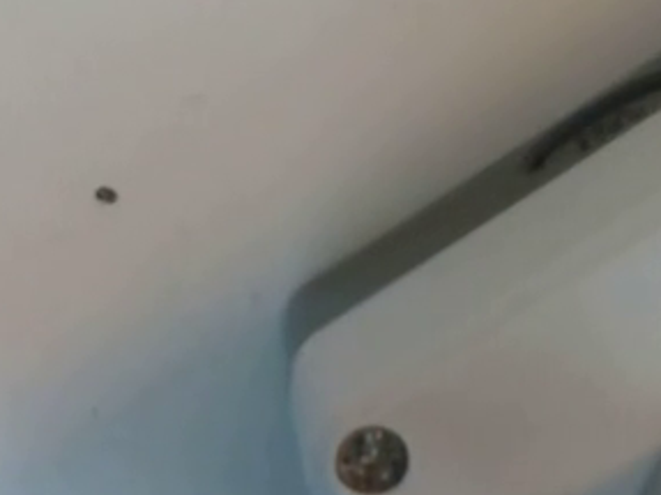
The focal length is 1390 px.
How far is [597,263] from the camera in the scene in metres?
0.130

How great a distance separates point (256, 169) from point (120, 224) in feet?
0.068

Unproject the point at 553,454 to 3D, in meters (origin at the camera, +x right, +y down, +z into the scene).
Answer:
(0.021, 0.020, 0.132)

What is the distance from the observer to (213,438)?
0.201 m

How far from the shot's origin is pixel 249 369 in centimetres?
20.0

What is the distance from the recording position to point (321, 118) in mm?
196

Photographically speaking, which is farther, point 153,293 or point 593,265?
point 153,293

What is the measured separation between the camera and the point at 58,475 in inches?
7.89

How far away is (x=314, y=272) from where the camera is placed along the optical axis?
0.653 ft

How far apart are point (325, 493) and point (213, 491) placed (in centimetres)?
7.2

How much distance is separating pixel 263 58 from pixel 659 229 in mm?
80

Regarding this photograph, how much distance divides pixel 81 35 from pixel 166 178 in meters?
0.022

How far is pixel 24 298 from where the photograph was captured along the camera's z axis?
197 mm

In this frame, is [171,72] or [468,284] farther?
[171,72]

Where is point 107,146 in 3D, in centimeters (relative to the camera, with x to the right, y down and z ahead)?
(-3.1, -1.4, 19.5)

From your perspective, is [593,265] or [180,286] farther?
[180,286]

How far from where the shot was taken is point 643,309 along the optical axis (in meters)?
0.130

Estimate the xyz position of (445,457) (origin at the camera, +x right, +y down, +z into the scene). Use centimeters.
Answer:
(1.1, 2.0, 13.1)

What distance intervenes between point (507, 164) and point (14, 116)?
6.9cm

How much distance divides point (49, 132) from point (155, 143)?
0.015 meters

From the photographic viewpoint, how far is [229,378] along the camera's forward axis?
20.0cm
